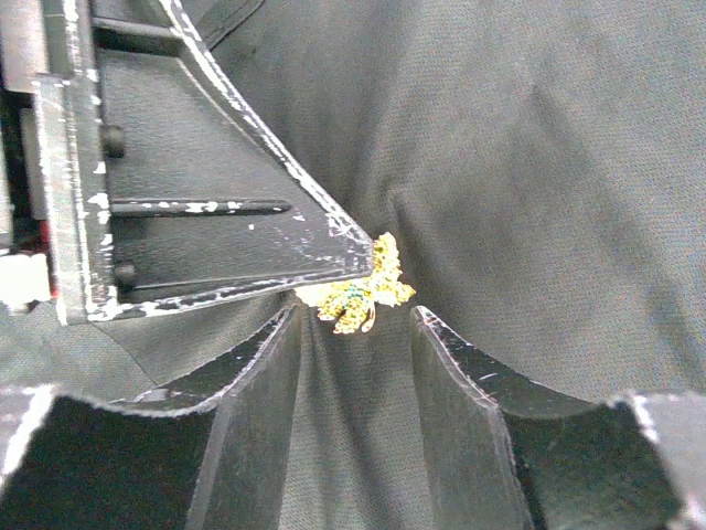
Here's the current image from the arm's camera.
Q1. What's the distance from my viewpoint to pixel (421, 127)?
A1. 18.9 centimetres

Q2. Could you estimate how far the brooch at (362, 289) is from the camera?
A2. 18.1 centimetres

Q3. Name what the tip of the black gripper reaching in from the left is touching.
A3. A small gold-coloured ornament.

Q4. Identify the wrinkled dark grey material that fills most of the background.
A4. It is a piece of woven fabric.

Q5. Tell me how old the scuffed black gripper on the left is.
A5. I can't tell its age from the photo.

